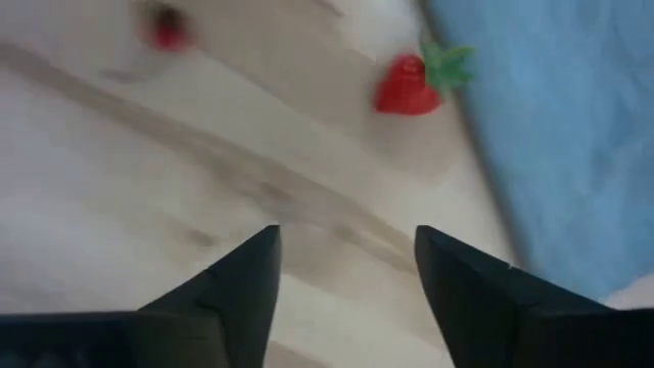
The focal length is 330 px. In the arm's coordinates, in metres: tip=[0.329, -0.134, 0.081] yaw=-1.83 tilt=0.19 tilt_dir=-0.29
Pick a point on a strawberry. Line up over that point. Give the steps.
Strawberry: at (414, 82)
Spot straight below the gripper: (343, 188)
Gap right in the picture: about 0.038 m
Gap up in the picture: about 0.061 m
Picture right, in the arm's axes = (cos(yaw), sin(yaw)) = (cos(-1.83), sin(-1.83)) = (-0.256, -0.967)
Picture up, in the arm's axes = (-sin(yaw), cos(yaw)) = (0.967, -0.256)
Move = gap right * picture right + gap up * picture up = 0.038 * (-0.256, -0.967) + 0.061 * (0.967, -0.256) = (0.049, -0.052) m
Target = tip + move = (0.329, -0.134) + (0.049, -0.052) = (0.378, -0.186) m
Distance to move = sqrt(0.049^2 + (-0.052)^2) = 0.071 m
Already lined up (within 0.02 m)? 0.071 >= 0.02, so no
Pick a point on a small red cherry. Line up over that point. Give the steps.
Small red cherry: at (167, 32)
Spot straight below the gripper: (343, 188)
Gap right in the picture: about -0.093 m
Gap up in the picture: about 0.085 m
Picture right, in the arm's axes = (cos(yaw), sin(yaw)) = (cos(-1.83), sin(-1.83)) = (-0.256, -0.967)
Picture up, in the arm's axes = (-sin(yaw), cos(yaw)) = (0.967, -0.256)
Move = gap right * picture right + gap up * picture up = -0.093 * (-0.256, -0.967) + 0.085 * (0.967, -0.256) = (0.106, 0.068) m
Target = tip + move = (0.329, -0.134) + (0.106, 0.068) = (0.435, -0.066) m
Distance to move = sqrt(0.106^2 + 0.068^2) = 0.126 m
Already lined up (within 0.02 m)? 0.126 >= 0.02, so no
